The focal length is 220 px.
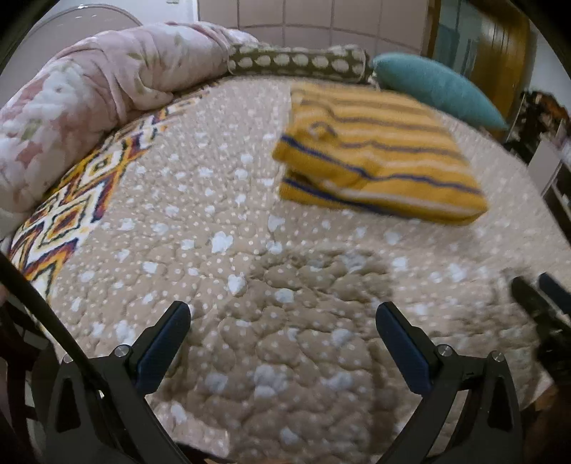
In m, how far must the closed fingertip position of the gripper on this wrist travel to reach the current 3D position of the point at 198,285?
0.055

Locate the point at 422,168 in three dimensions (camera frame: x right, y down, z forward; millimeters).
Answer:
(119, -61, 154)

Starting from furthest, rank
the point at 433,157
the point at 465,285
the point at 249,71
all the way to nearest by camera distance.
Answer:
1. the point at 249,71
2. the point at 433,157
3. the point at 465,285

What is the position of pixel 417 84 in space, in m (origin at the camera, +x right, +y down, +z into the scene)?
(0.339, -0.392, 0.373)

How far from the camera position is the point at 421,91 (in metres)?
0.383

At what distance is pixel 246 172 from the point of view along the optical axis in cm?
21.1

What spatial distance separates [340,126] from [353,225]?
10.1 cm

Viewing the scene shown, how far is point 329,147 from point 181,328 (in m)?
0.162

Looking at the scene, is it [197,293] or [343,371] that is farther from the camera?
[197,293]

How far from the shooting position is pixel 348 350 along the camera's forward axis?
11.0 centimetres

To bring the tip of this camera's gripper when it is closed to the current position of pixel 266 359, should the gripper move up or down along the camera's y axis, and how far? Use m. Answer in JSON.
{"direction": "down", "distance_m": 0.030}

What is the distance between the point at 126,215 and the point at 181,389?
160 millimetres

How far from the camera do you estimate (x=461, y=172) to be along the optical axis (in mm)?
145

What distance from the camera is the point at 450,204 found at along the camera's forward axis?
14.4cm

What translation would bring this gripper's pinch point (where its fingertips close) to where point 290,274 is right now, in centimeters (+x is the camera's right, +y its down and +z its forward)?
(0.5, -1.2, 1.1)

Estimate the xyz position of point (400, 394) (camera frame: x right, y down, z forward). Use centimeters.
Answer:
(6.9, 9.1, 9.1)

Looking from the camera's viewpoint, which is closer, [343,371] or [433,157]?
[343,371]

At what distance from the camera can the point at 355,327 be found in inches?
4.69

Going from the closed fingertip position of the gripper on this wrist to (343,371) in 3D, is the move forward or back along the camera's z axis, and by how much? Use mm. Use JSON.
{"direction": "back", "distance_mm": 29}

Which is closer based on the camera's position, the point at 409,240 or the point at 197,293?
the point at 197,293

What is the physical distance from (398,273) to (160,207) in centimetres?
20.6

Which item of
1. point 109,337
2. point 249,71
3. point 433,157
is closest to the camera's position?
point 109,337

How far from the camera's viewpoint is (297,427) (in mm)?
84

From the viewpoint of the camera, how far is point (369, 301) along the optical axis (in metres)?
0.130

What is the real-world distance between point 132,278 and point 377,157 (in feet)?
0.704

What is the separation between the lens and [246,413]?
0.088 meters

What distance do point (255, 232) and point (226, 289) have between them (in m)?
0.051
